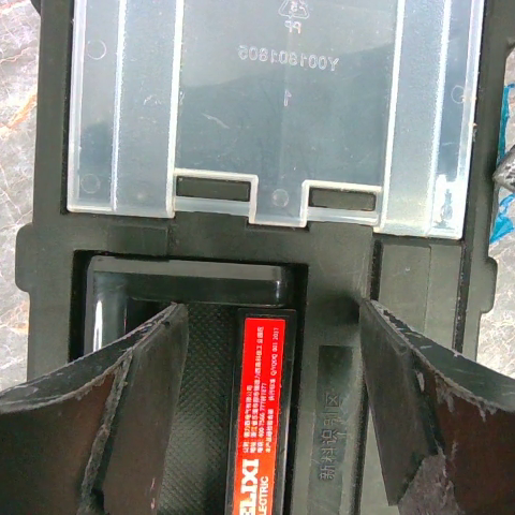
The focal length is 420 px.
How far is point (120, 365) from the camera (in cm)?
9.1
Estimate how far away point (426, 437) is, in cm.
8.3
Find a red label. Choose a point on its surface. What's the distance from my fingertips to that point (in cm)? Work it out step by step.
Where the fingertips would meet: pixel (273, 314), depth ≈ 14.9 cm
Red label: pixel (264, 333), depth ≈ 14.6 cm
Forward = object depth - fingertip depth = 14.6 - 14.9 = -0.3 cm
Right of the fingertips ≈ -0.3 cm
Down from the fingertips ≈ 0.6 cm
Straight-line distance = √(forward² + right² + down²) = √((-0.3)² + (-0.3)² + 0.6²) = 0.7 cm
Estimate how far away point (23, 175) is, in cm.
32.4
